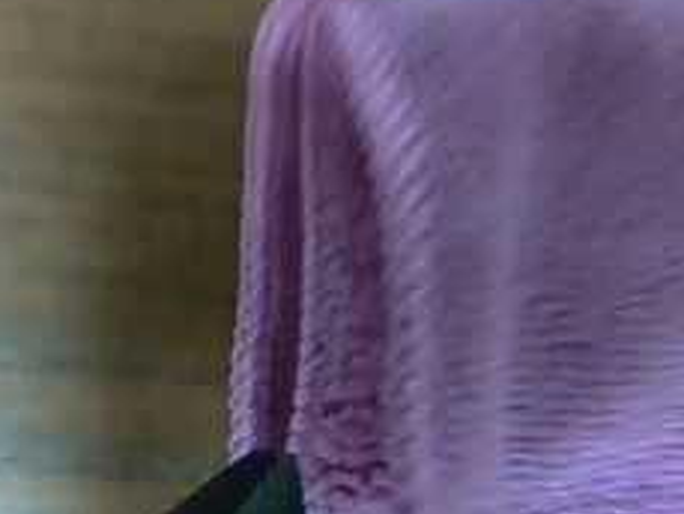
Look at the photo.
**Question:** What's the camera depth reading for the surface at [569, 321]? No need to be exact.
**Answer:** ~134 mm

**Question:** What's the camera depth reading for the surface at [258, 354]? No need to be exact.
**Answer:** ~137 mm

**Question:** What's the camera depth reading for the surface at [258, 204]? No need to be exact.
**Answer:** ~137 mm

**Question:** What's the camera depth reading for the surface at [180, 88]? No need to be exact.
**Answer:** ~136 mm

